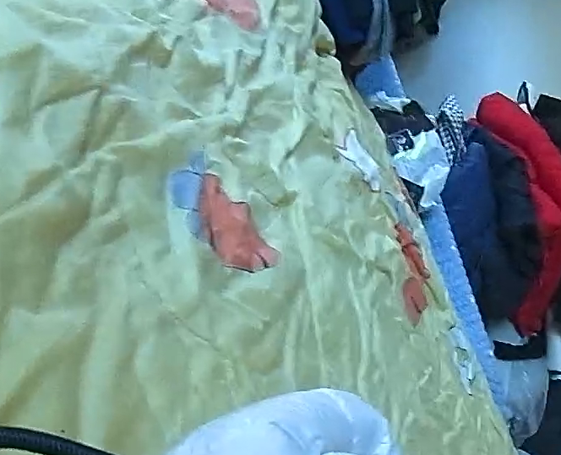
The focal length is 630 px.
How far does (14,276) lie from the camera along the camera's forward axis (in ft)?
0.602

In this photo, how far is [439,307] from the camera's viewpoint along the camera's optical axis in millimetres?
743

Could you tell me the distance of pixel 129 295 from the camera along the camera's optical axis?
23.6 cm

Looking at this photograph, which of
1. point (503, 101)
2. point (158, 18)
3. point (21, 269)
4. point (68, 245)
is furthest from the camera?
point (503, 101)

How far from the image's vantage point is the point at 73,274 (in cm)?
21.2

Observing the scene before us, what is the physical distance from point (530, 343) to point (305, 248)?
1.681 m

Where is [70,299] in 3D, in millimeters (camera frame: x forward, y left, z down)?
(206, 71, 22)

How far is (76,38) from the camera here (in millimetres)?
244

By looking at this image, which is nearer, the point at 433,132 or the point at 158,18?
the point at 158,18

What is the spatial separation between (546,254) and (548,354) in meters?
0.424

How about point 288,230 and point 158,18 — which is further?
point 288,230

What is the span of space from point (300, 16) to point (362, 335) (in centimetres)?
27.4

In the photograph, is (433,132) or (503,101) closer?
(433,132)

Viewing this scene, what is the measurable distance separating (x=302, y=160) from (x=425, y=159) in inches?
19.21

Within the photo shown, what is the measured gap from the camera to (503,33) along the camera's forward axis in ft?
8.167

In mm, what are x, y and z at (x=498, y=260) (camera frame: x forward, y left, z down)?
(1645, -586, 81)

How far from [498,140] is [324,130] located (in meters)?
1.415

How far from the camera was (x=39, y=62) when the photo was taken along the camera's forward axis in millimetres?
219

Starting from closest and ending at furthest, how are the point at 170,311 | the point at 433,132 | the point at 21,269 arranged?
the point at 21,269, the point at 170,311, the point at 433,132

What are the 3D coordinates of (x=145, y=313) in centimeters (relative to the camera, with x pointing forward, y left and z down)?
(24.1, 5.3, 3.2)

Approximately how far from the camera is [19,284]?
185 mm

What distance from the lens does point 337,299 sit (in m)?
0.429

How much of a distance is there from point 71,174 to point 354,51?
1.649 ft
